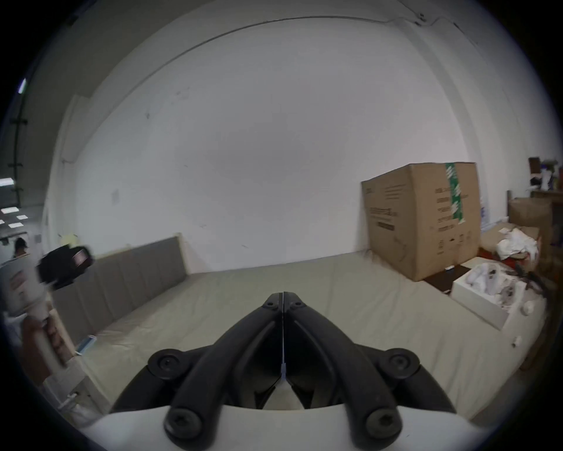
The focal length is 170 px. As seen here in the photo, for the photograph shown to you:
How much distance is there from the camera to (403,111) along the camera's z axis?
953 mm

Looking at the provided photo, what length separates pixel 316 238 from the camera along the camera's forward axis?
1184 mm

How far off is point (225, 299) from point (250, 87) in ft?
5.321

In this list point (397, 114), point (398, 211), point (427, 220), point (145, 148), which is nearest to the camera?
point (427, 220)

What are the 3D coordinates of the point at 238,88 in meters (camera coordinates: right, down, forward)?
(-0.377, -1.210, 1.118)

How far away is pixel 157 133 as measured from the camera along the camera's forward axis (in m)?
1.254

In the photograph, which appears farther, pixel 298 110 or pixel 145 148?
pixel 145 148

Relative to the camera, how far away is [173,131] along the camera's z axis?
123.0cm

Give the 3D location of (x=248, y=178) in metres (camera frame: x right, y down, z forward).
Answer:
(-0.245, -0.348, 1.193)

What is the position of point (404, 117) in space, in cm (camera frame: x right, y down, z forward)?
(105.0, -92.4, 96.1)

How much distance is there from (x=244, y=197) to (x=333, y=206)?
2.152 feet

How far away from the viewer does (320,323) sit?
0.071m

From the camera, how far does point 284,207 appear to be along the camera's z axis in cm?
118.6

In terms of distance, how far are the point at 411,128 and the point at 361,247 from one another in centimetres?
113.0

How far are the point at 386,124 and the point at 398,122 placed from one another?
0.436 feet

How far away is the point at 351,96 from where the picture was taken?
3.322ft

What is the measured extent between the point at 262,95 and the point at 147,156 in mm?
1317

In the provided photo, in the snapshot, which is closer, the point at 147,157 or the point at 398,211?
the point at 398,211

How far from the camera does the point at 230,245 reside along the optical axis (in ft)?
4.131

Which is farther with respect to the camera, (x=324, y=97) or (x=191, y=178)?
(x=191, y=178)

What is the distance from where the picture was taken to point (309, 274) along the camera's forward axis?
93.1cm

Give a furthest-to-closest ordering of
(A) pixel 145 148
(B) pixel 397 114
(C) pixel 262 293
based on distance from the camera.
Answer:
(A) pixel 145 148 → (B) pixel 397 114 → (C) pixel 262 293

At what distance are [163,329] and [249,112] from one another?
1.519 m
